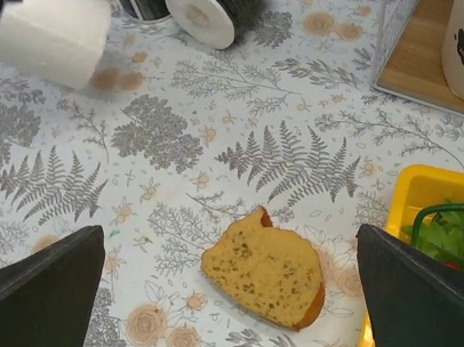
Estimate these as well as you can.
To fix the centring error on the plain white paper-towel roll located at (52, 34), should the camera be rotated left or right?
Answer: Left.
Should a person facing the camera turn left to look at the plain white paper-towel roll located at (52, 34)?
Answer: No.
